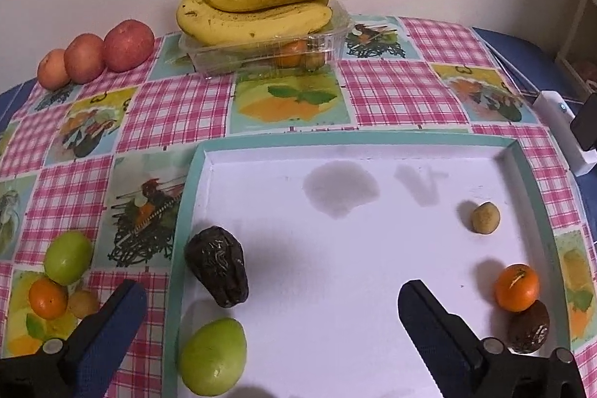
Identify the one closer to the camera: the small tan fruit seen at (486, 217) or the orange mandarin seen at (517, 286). the orange mandarin
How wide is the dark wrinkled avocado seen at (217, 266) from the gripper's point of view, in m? 0.035 metres
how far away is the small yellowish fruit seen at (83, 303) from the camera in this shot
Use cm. 19.0 centimetres
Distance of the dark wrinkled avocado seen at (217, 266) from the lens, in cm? 18.6 centimetres
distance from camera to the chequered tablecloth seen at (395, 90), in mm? 282 millimetres
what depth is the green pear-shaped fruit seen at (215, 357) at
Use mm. 151 millimetres
